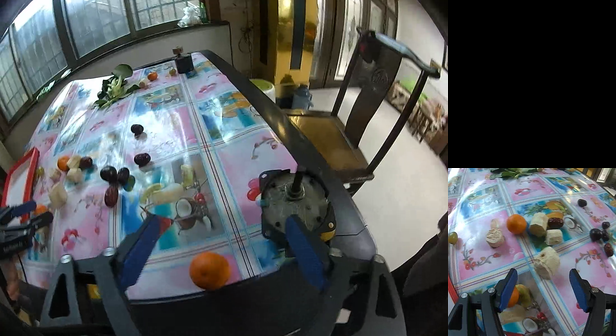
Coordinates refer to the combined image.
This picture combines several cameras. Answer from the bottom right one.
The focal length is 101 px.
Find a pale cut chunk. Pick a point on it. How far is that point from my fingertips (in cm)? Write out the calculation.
Where the fingertips would meet: at (543, 269), depth ≈ 13.1 cm
Pale cut chunk: at (547, 262), depth ≈ 12.5 cm
Forward = object depth - fingertip depth = 12.5 - 13.1 = -0.6 cm
Right of the fingertips ≈ 0.5 cm
Down from the fingertips ≈ -1.1 cm
Straight-line distance = √(forward² + right² + down²) = √((-0.6)² + 0.5² + (-1.1)²) = 1.3 cm
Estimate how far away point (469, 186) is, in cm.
24.3
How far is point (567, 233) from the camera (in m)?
0.198
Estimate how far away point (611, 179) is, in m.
2.129
